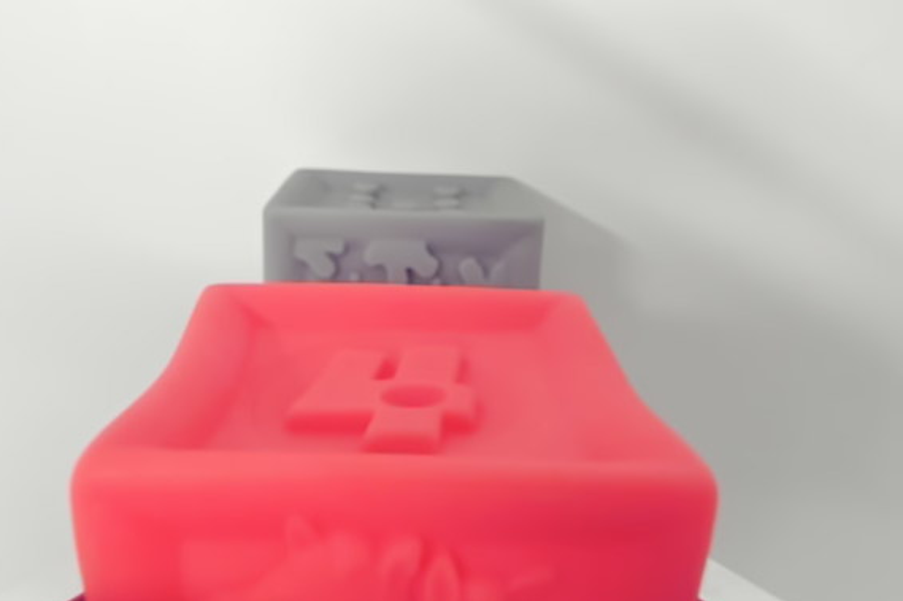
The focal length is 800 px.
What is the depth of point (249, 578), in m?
0.073
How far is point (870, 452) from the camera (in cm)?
21.9
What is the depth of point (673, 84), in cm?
19.2
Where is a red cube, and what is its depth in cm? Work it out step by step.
Pixel: (365, 478)
Edges: (75, 478), (711, 478)
Size in pixels = 711 − 75 = 636 px
Actual size ≈ 5.5 cm
Depth = focal length × actual size / size in pixels = 800 × 5.5 / 636 = 6.9 cm
